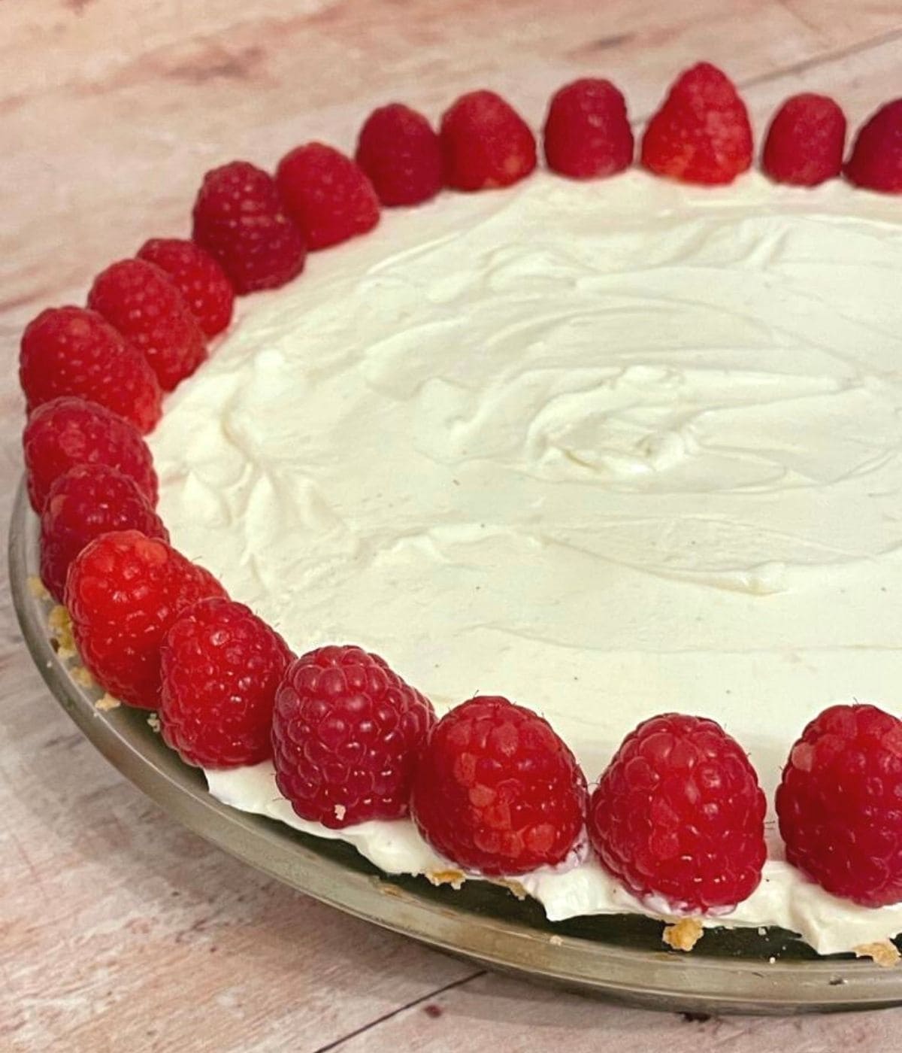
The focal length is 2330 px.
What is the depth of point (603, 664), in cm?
30.7
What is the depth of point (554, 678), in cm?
30.6
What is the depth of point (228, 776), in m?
0.297
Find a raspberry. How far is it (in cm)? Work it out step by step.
Pixel: (681, 814)
Edges: (649, 719), (712, 907)
Size in the image = sqrt((712 - 649)**2 + (907 - 719)**2) = 198 px
Real size ~ 2.3 cm
Distance from the camera = focal length * real size / size in the image = 2330 * 2.3 / 198 = 27.1 cm
